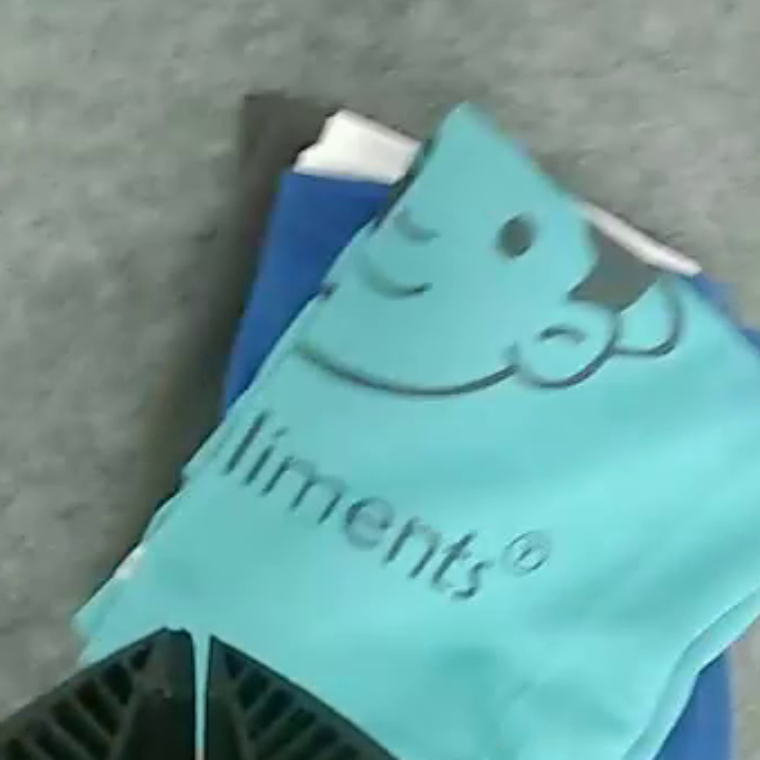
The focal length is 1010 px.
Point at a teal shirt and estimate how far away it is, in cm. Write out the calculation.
Position in the image: (510, 485)
Opposite edges: (265, 370), (684, 696)
Apparent size = √((684 - 265)² + (696 - 370)²) = 531 px
Physical size ≈ 13.3 cm
Depth = focal length × physical size / apparent size = 1010 × 13.3 / 531 = 25.3 cm
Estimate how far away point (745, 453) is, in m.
0.260
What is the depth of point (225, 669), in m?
0.128
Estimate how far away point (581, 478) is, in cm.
26.0
